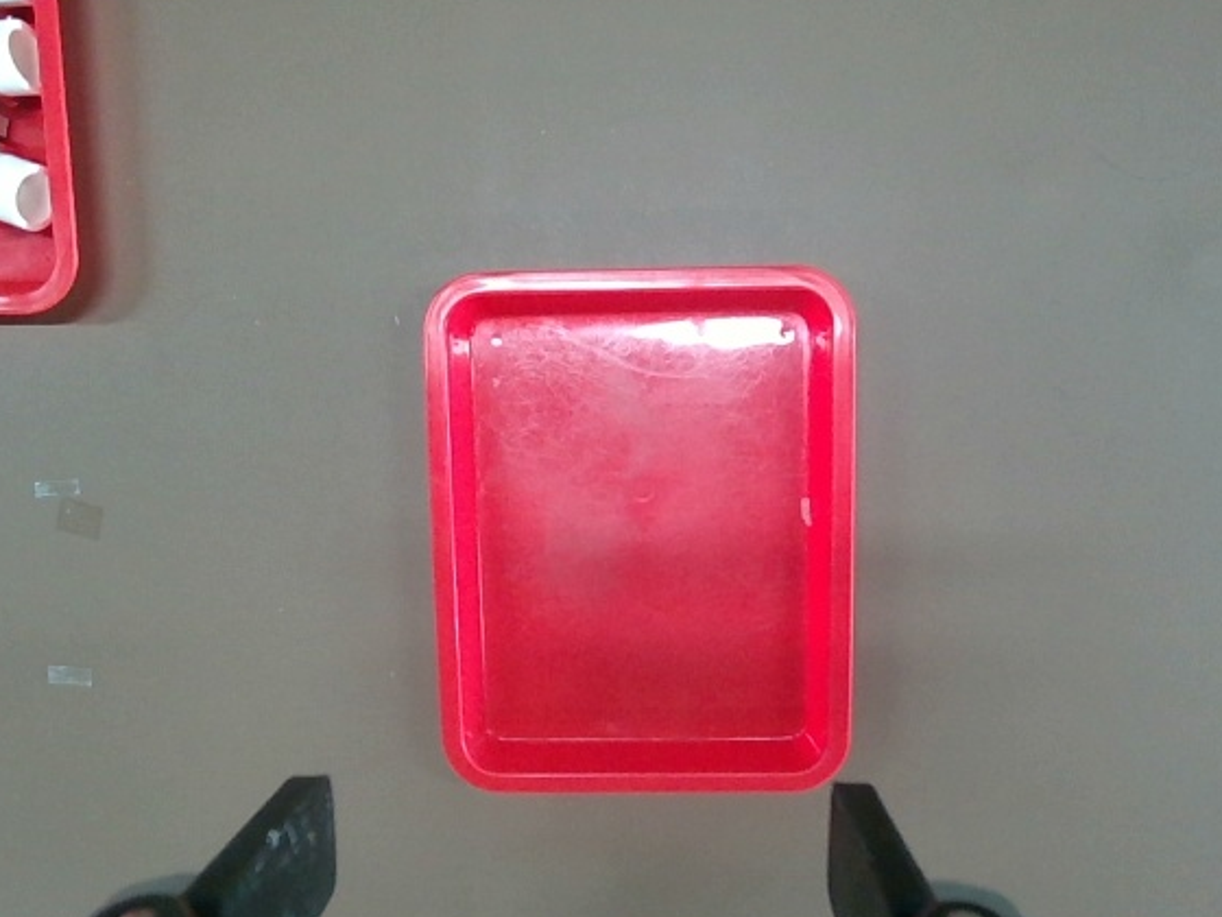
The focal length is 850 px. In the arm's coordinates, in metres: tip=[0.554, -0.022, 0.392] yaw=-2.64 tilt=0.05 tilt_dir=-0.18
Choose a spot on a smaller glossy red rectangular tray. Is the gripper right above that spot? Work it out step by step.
Smaller glossy red rectangular tray: at (644, 426)
Where the gripper would land: (649, 535)
Gap right in the picture ≈ -0.002 m
Gap up in the picture ≈ 0.071 m
Picture right, in the arm's axes = (cos(yaw), sin(yaw)) = (cos(-2.64), sin(-2.64)) = (-0.877, -0.481)
Picture up, in the arm's axes = (-sin(yaw), cos(yaw)) = (0.481, -0.877)
Move = gap right × picture right + gap up × picture up = -0.002 × (-0.877, -0.481) + 0.071 × (0.481, -0.877) = (0.036, -0.061) m
Target = tip + move = (0.554, -0.022) + (0.036, -0.061) = (0.590, -0.083) m
Distance to move = √(0.036² + (-0.061)²) = 0.071 m
Lined up (within 0.02 m)? 0.071 ≥ 0.02, so no
